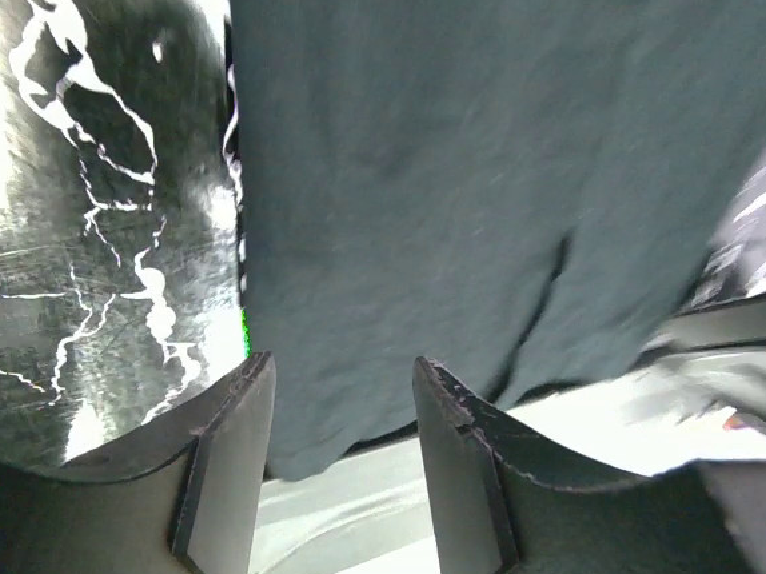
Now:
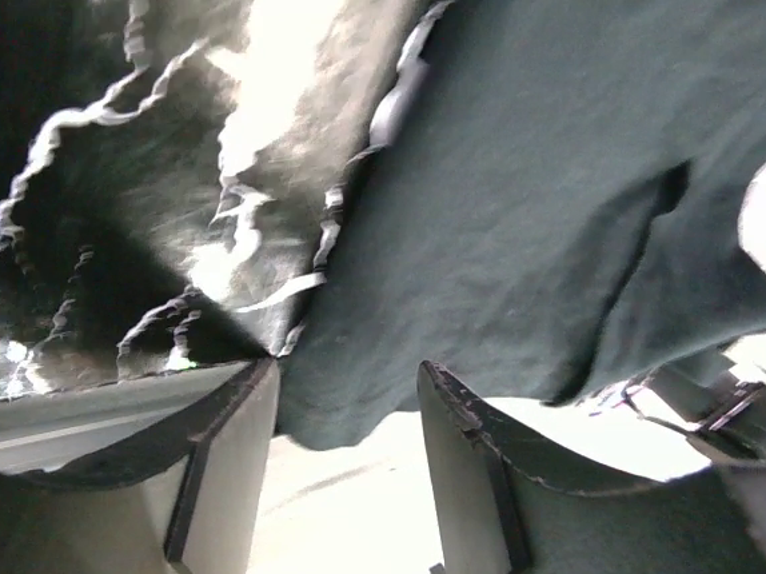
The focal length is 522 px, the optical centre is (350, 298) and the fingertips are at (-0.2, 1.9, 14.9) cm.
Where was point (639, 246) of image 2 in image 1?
[542, 299]
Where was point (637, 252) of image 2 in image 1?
[541, 303]
